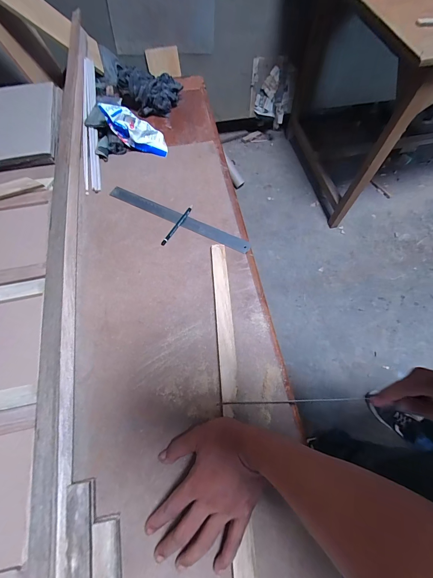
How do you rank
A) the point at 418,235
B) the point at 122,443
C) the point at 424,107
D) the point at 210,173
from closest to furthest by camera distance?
the point at 122,443, the point at 210,173, the point at 424,107, the point at 418,235

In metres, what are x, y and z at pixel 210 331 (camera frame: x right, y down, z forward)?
(-0.010, 0.072, 0.452)

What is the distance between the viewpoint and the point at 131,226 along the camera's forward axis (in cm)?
54.3

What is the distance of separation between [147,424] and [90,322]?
193 millimetres

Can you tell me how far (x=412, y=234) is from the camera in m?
1.491

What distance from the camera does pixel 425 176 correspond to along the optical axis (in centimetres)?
170.3

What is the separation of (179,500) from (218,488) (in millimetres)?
52

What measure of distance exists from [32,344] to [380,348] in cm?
131.4

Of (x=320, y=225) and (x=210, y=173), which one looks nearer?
(x=210, y=173)

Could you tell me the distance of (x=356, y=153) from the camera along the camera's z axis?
146.6 cm

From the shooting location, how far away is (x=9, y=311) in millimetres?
458

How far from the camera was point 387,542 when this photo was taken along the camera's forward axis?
0.165 m

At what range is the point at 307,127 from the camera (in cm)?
152.7

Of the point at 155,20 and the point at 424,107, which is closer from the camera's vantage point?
the point at 424,107

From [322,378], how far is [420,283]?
0.750 m

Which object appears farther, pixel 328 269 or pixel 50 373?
pixel 328 269

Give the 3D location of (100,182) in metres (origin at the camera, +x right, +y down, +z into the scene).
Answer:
(-0.258, -0.236, 0.592)

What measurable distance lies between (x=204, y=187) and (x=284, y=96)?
141.5 cm

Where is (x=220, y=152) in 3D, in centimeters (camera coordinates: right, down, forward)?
(1.0, -33.7, 65.8)

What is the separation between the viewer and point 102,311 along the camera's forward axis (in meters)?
0.466

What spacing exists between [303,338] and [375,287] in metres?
0.476

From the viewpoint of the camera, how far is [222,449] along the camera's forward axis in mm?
330

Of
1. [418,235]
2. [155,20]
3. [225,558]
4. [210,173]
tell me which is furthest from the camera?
[418,235]
